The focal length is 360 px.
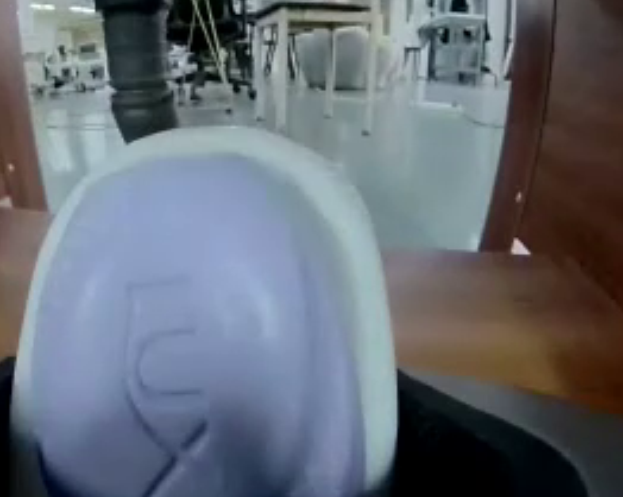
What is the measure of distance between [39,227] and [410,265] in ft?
0.861

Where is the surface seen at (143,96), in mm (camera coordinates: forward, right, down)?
(149, -78, -73)

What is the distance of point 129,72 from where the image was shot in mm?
141

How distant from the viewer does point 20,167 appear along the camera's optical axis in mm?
339

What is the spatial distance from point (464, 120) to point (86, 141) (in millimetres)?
1616

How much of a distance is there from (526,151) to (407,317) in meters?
0.221

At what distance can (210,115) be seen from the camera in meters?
1.442

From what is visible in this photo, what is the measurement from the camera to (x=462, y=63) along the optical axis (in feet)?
13.379

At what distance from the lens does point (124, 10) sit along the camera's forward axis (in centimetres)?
12.3

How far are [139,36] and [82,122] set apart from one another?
5.202ft

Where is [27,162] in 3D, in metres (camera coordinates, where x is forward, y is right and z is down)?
(0.352, -0.354, -0.101)

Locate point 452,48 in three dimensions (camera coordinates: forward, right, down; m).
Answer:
(4.083, 1.850, -2.336)

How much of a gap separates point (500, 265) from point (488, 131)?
143.0 cm

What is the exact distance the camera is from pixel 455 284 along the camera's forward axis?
0.217 meters

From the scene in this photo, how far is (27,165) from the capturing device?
0.352 metres

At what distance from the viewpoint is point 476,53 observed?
12.913ft

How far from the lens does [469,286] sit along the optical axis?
0.709 ft
